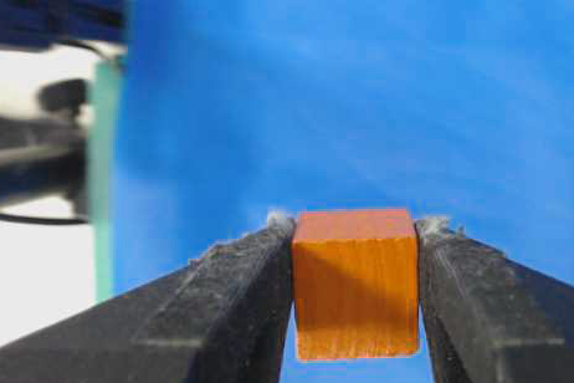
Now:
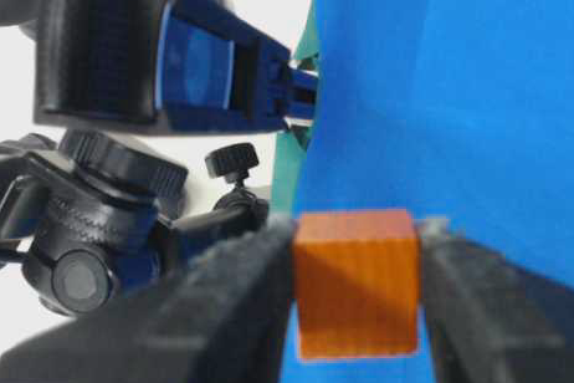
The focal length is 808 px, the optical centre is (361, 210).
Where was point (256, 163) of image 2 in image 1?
[84, 99]
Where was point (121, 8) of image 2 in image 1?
out of view
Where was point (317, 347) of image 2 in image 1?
moved
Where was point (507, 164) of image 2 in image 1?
[345, 94]
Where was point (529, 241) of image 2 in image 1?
[371, 176]
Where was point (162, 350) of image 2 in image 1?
on the gripper
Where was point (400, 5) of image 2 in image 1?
out of view
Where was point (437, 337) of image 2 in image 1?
on the gripper
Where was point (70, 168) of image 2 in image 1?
out of view
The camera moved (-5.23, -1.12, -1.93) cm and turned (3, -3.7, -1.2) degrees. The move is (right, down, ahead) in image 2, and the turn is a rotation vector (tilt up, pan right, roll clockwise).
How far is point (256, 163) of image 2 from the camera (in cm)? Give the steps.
In image 1: (84, 99)
Lens distortion: small
Corrected for the turn = (84, 99) rotated by (-3, 3.7, 1.2) degrees = (144, 139)
Shift in x = 144 - 256 = -112 px
Pixels from centre = 144 - 361 = -217 px
Depth = (focal length × move right - pixels from centre × move ahead) / shift = (808 × (-5.23) - (-217) × (-1.93)) / (-112) = (-4225.84 - 418.81) / (-112) = -4644.65 / (-112) = 41.5 cm
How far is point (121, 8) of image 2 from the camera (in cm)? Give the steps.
In image 1: out of view, so can't triangulate
Estimated depth ≈ 15.9 cm
